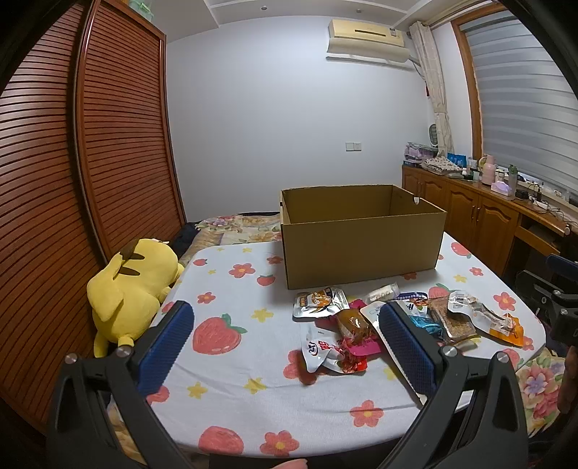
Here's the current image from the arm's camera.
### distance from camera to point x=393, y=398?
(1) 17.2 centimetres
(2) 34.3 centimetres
1

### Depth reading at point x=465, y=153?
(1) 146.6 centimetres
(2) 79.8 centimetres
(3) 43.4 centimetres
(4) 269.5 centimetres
1

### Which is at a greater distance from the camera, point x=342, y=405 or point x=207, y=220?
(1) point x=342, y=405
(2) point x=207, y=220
2

